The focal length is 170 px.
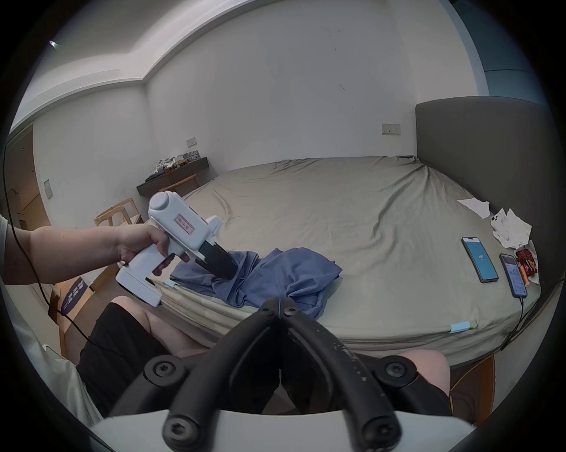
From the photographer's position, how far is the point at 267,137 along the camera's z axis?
1.50m

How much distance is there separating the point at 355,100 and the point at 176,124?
212.0 cm

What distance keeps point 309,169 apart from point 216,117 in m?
1.27

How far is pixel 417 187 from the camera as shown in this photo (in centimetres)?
61.6

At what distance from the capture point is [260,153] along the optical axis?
161.7 centimetres

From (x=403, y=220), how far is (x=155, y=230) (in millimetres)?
639

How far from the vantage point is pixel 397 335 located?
19.5cm

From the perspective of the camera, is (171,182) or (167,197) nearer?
(167,197)

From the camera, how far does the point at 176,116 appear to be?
5.201ft

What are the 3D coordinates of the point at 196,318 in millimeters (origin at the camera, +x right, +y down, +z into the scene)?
(-238, 254, 377)

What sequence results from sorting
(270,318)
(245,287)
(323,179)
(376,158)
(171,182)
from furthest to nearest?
(171,182) → (376,158) → (323,179) → (245,287) → (270,318)

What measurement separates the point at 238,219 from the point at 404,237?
0.59 meters

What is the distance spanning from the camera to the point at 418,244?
0.35 metres

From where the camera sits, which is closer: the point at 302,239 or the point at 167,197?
the point at 167,197

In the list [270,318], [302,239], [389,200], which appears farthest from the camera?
[389,200]

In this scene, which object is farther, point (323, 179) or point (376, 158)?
point (376, 158)

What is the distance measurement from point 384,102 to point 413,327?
1602 mm

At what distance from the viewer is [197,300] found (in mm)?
343

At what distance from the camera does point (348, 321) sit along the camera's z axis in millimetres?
246

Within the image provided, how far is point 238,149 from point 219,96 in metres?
0.67

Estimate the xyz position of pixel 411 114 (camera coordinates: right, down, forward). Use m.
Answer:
(1.118, -0.981, 0.944)

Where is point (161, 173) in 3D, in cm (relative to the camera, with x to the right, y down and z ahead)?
(-135.7, -59.4, 149.0)

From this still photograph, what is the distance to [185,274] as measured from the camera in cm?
37.7
